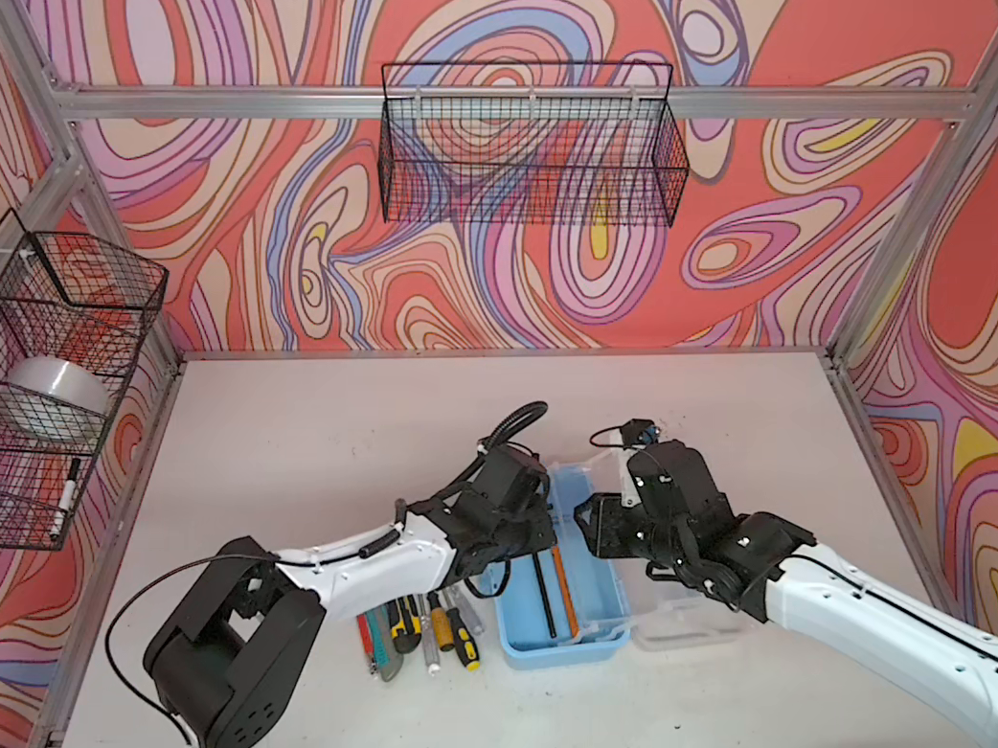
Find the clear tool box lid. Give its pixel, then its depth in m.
(676, 613), 0.815 m
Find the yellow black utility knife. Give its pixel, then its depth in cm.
(406, 635), 88.9 cm
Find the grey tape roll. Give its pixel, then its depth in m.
(66, 396), 0.732 m
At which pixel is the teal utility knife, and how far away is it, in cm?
(387, 654), 87.8 cm
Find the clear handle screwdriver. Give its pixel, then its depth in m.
(465, 609), 0.918 m
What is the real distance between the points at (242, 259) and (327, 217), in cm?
16.3
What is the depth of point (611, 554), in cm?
73.7
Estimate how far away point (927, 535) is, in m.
1.05
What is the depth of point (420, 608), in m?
0.93
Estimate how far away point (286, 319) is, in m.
1.22
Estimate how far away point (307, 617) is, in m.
0.47
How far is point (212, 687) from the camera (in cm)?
47.1
